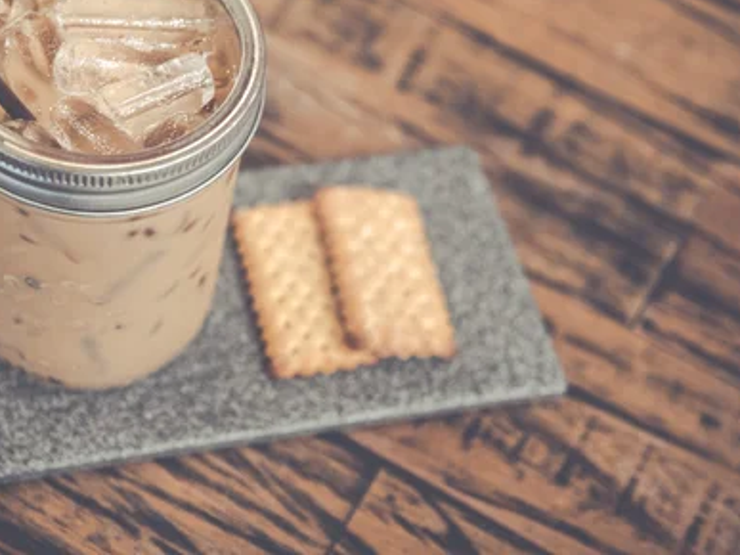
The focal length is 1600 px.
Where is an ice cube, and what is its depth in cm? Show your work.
Location: (138, 12)
Edges: (52, 10), (222, 16)
Size in the image = √((222 − 52)² + (16 − 10)²) = 170 px
Actual size ≈ 4.6 cm
Distance from the camera = focal length × actual size / size in the image = 1600 × 4.6 / 170 = 43.3 cm
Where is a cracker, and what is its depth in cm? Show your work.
Location: (293, 291)
Edges: (264, 207), (320, 374)
Size in the image = √((320 − 264)² + (374 − 207)²) = 176 px
Actual size ≈ 5.7 cm
Distance from the camera = focal length × actual size / size in the image = 1600 × 5.7 / 176 = 51.8 cm
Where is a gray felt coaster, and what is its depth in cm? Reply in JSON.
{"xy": [228, 351], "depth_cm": 51.2}
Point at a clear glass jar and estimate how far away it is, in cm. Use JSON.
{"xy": [88, 215], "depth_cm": 41.1}
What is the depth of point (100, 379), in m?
0.491
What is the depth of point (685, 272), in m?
0.564
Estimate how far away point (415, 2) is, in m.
0.623
